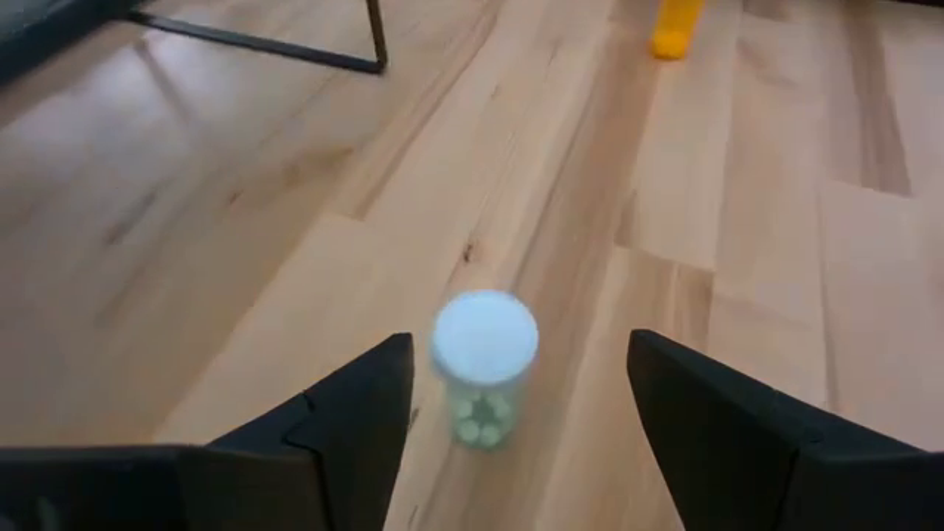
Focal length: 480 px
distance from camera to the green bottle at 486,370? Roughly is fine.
5 inches
